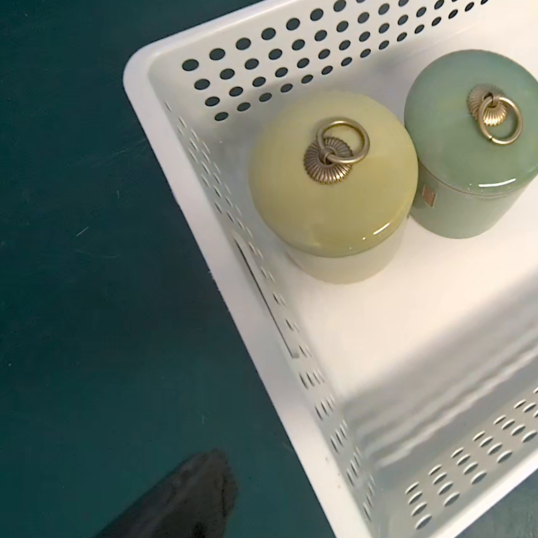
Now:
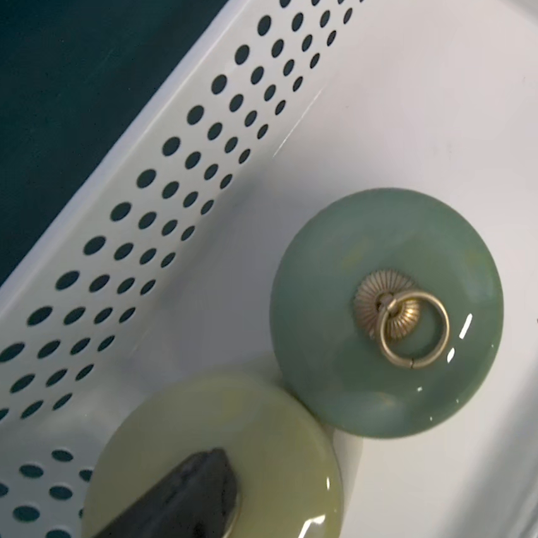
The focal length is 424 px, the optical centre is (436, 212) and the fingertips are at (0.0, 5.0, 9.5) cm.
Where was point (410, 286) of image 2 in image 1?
[505, 97]
